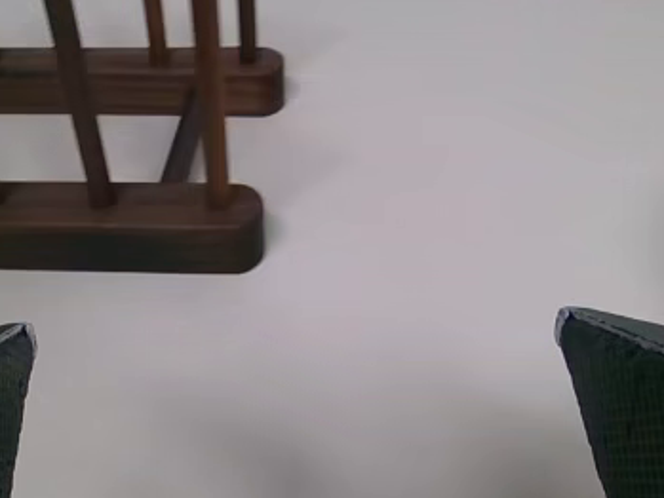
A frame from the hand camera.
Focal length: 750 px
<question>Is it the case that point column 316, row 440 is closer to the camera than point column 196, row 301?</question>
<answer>Yep.</answer>
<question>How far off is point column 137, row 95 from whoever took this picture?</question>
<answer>291 millimeters.</answer>
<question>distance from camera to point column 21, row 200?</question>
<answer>225 millimeters.</answer>
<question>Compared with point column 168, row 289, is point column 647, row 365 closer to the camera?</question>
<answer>Yep.</answer>
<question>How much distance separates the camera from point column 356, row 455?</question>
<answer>179 millimeters.</answer>
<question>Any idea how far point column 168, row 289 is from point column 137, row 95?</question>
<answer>101 millimeters.</answer>
